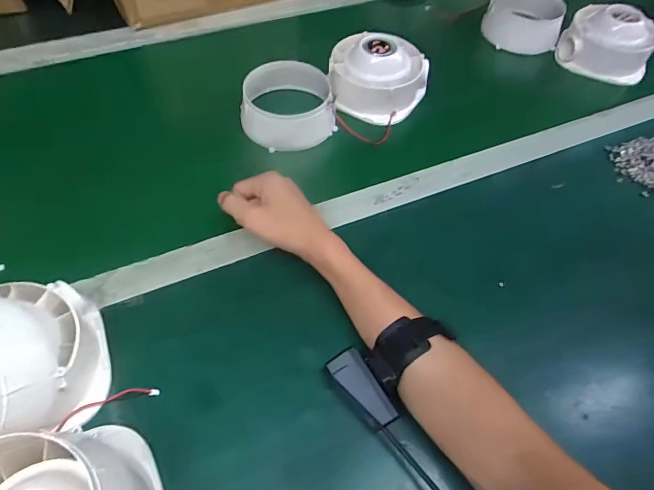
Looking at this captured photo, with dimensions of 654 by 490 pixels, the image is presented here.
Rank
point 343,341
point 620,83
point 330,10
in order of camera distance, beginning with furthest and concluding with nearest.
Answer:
point 330,10, point 620,83, point 343,341

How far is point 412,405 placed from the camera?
1.162ft

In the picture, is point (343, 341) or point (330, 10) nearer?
point (343, 341)

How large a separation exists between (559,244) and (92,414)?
0.708 metres

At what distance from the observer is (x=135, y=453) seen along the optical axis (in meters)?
0.341

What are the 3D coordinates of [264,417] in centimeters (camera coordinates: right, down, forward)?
(-5.4, 15.0, 36.9)

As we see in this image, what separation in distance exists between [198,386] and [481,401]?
0.235 meters

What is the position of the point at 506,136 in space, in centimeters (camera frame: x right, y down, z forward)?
(35.2, -21.3, 84.2)

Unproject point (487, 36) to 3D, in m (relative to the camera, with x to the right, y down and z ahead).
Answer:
(0.276, -0.358, 0.743)

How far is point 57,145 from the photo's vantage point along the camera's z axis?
51.9 cm

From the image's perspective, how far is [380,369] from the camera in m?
0.359

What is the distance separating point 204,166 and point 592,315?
2.156 ft

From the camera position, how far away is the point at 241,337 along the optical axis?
39.0cm

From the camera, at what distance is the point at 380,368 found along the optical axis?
1.179 feet

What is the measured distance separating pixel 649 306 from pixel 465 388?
439mm

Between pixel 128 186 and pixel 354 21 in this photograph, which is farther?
pixel 354 21

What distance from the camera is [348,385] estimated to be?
0.355 m

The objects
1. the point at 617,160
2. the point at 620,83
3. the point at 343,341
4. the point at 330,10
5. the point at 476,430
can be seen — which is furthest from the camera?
the point at 330,10

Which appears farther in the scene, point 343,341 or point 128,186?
point 128,186

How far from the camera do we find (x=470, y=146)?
90.0 centimetres

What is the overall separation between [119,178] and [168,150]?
72mm

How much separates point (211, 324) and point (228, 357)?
0.036m

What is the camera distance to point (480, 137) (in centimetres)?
87.7
